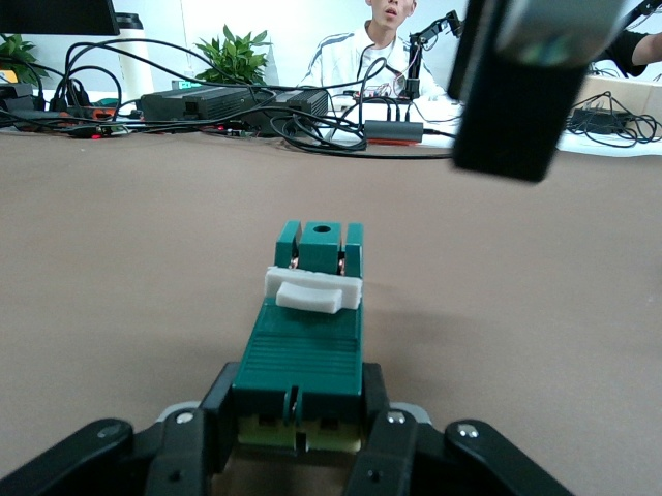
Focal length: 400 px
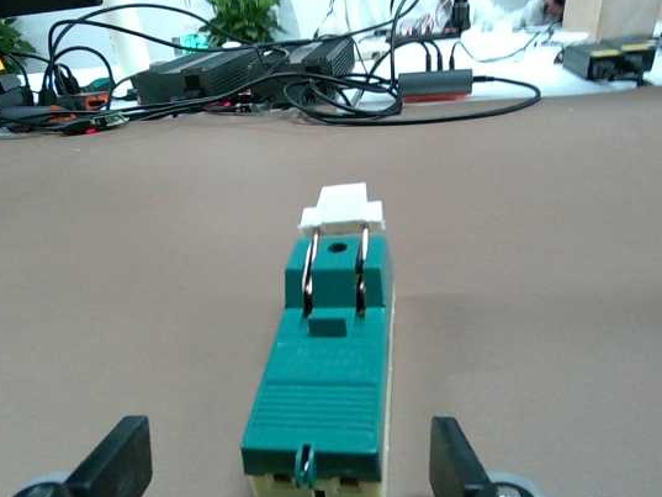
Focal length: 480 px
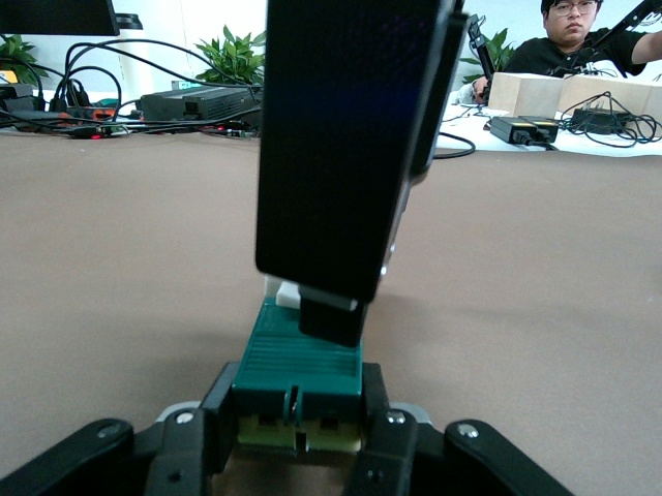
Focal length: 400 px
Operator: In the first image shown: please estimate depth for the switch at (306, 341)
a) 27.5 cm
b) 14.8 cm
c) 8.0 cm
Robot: b)
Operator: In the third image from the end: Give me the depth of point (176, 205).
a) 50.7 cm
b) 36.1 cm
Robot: b)
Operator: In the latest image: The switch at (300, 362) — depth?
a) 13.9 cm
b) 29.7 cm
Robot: a)
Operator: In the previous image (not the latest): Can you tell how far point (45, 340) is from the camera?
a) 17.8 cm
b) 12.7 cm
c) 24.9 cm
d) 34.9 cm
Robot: c)
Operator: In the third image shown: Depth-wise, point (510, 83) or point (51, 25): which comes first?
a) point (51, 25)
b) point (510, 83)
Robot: a)
